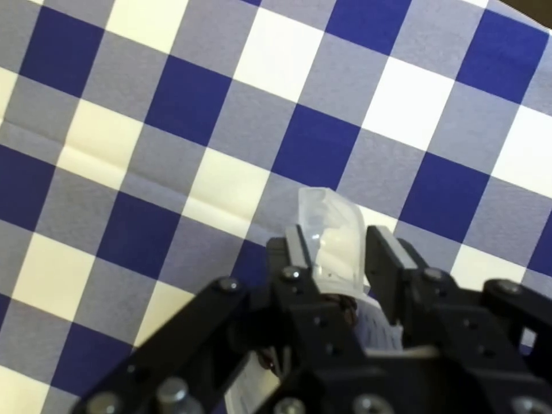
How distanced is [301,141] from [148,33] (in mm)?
114

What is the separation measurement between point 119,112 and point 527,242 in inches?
10.21

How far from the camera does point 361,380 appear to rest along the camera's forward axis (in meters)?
0.08

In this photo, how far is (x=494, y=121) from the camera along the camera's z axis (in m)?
0.26

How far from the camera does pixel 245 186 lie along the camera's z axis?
0.26 metres

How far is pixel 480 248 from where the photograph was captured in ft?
0.86

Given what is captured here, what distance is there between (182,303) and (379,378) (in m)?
0.20

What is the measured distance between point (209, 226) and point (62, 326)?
113mm

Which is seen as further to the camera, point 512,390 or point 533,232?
point 533,232

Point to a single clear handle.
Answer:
(334, 230)

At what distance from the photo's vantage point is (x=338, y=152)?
10.16 inches

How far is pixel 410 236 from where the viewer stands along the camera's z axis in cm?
26.1

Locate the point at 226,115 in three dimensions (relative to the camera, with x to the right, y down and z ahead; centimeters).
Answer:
(-3.0, -5.6, 25.6)

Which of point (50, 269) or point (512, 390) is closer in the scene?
point (512, 390)

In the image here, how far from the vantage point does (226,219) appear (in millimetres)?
259

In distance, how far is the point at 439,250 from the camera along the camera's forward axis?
10.29 inches

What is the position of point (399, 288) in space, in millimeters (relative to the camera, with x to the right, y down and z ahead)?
(40, 27, 140)
